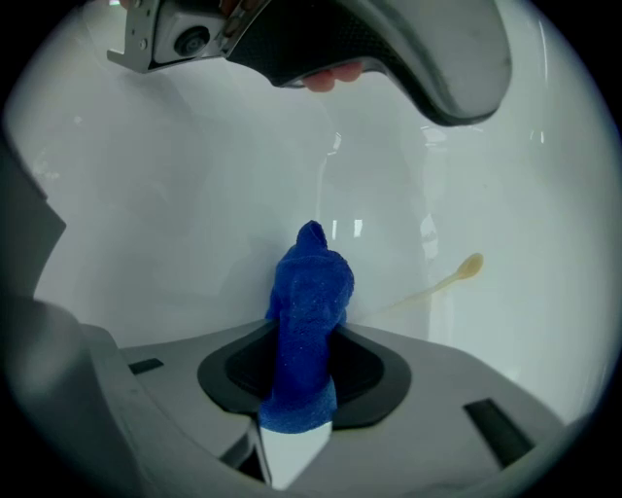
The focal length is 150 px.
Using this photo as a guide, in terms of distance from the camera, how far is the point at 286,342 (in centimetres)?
8.7

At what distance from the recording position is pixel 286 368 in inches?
3.17

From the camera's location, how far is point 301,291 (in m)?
0.099

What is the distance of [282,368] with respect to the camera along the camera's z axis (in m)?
0.081

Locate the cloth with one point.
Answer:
[310,292]

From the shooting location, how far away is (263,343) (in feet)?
0.258
